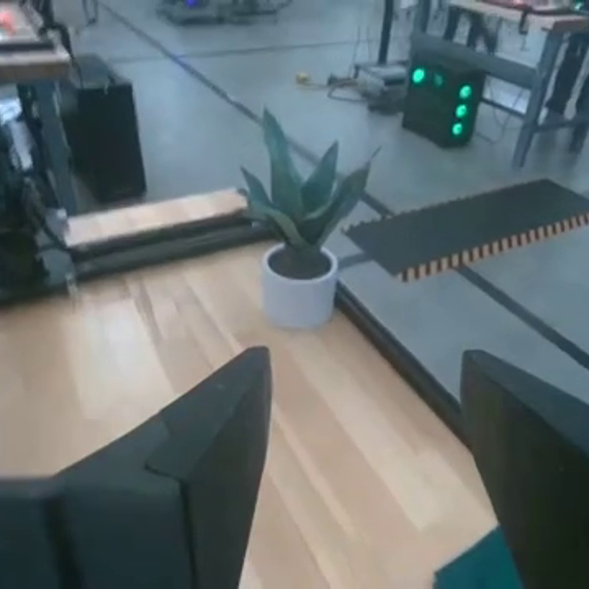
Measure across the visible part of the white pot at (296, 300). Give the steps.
Real size ~ 9.2 cm
Edges: (262, 286), (336, 286)
Size in the image = 336 - 262 = 74 px
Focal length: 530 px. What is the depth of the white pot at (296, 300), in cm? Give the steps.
Depth = focal length * real size / size in the image = 530 * 9.2 / 74 = 65.9 cm
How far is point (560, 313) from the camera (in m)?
2.217
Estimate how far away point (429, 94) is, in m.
3.662
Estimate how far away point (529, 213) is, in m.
2.939
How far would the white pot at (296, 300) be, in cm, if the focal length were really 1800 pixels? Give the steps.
Depth = focal length * real size / size in the image = 1800 * 9.2 / 74 = 223.8 cm
